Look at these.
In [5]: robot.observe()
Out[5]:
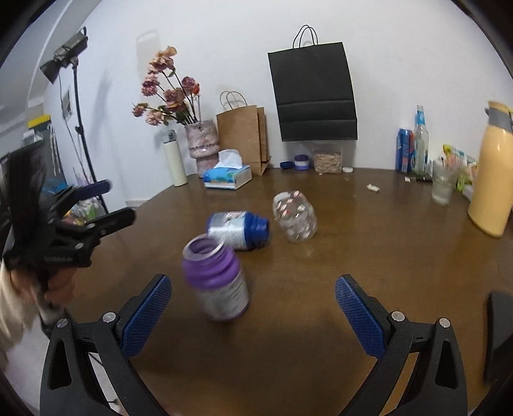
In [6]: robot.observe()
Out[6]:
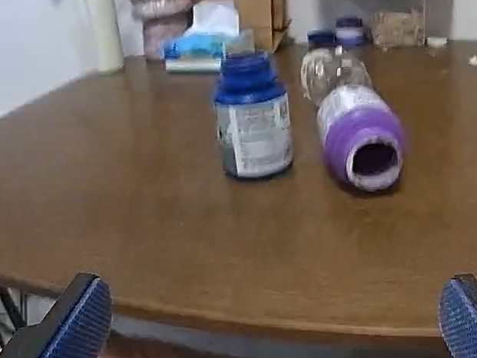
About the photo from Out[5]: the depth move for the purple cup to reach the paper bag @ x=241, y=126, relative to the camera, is farther
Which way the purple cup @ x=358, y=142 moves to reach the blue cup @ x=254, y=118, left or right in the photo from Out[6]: left.
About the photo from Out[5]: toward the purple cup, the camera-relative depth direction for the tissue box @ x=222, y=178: closer
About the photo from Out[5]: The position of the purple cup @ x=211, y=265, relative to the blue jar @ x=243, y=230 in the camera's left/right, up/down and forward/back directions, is 0.026 m left, 0.027 m down and 0.116 m back.
